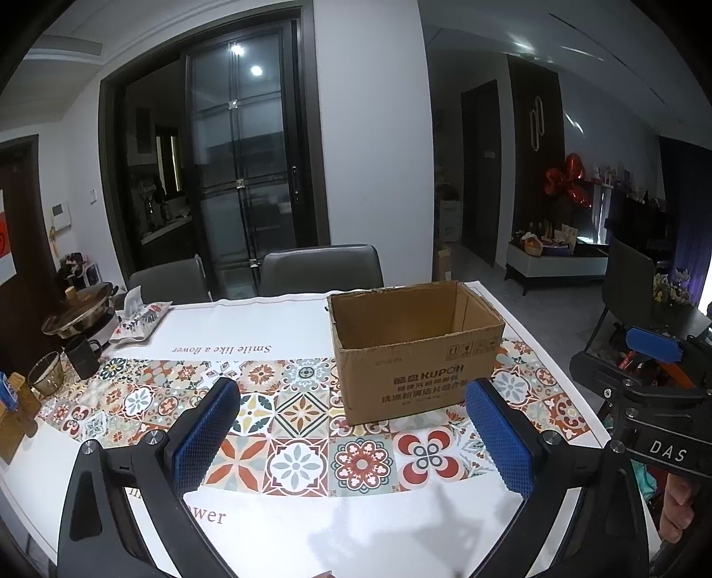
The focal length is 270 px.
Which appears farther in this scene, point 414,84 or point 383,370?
point 414,84

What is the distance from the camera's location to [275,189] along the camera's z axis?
1.426 meters

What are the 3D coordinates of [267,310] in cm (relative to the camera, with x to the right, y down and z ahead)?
(-23.0, 2.2, 71.3)

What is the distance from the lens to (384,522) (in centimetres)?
24.4

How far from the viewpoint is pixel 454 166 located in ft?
10.581

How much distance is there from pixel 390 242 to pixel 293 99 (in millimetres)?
996

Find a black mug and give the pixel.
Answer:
[82,355]

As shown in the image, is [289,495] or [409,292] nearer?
[289,495]

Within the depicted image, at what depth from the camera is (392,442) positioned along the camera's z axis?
35.0cm

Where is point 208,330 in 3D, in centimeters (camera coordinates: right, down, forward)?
(-37.6, 7.2, 64.2)

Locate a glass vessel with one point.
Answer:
[46, 373]

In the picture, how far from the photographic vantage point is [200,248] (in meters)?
1.547

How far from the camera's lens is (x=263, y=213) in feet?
4.889

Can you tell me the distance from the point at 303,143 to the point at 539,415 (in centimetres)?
152.0

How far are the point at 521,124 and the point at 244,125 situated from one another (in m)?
2.247

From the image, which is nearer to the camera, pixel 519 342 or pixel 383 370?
pixel 383 370

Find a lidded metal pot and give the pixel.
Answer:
(82, 311)

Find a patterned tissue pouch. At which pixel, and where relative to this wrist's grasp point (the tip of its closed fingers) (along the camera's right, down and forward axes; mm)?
(140, 320), offset (-593, 16, 463)

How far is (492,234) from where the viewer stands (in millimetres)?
2716

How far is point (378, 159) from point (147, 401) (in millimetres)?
1397

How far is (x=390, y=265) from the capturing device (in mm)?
1574
